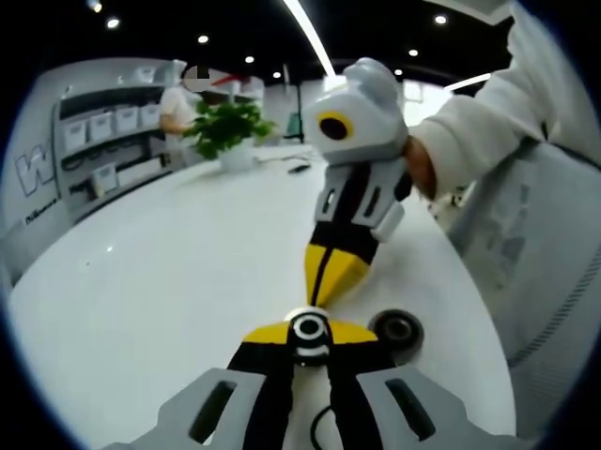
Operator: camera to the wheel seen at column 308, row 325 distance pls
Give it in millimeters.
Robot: 127 mm
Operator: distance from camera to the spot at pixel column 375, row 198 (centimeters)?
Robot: 14.5 cm
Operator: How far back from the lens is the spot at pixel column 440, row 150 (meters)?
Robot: 0.165 m
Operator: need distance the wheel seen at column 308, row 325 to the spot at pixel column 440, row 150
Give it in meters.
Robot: 0.210 m
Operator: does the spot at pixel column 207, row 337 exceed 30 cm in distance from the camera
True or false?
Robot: false
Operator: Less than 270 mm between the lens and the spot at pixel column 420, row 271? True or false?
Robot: true
